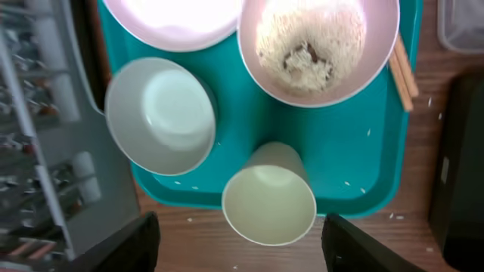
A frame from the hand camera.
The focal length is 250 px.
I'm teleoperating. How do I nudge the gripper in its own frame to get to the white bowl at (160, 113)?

The gripper should go 9.5 cm left, 2.7 cm down and 20.3 cm forward.

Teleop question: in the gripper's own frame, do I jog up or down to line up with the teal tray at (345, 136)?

To aim directly at the teal tray at (345, 136), the end effector must shift, in its own frame, down.

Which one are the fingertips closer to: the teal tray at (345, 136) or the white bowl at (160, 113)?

The teal tray is nearer.

